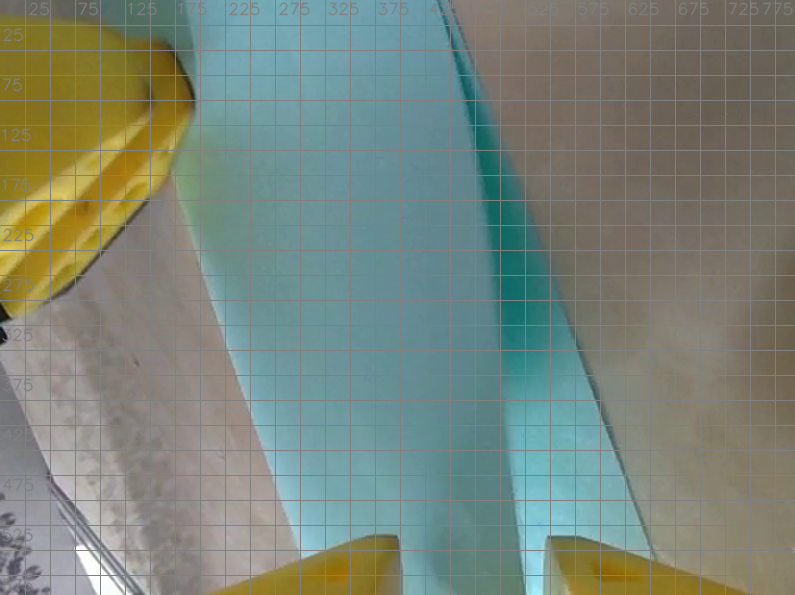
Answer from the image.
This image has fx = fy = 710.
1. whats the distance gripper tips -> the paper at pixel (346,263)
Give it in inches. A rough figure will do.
Right now, the paper at pixel (346,263) is 2 inches from the gripper tips.
